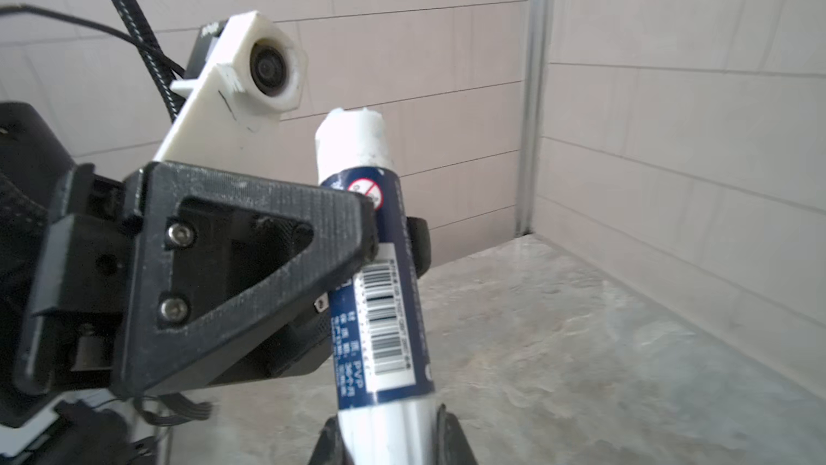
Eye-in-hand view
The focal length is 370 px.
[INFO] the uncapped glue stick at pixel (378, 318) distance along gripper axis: 0.010 m
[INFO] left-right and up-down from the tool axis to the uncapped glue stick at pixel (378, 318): left: 0.003 m, then up: 0.029 m
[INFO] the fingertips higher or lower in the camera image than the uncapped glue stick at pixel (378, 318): lower
